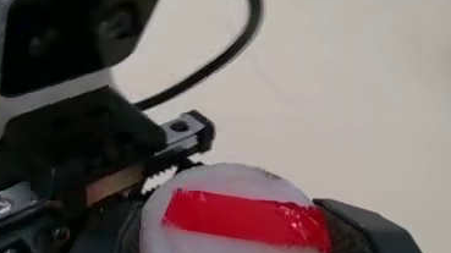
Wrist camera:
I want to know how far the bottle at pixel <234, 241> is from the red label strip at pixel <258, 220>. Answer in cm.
0.6 centimetres.

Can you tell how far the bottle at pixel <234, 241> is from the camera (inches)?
3.4 inches.

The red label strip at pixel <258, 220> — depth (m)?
0.088 metres.

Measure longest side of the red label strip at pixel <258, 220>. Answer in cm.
3.0 centimetres.

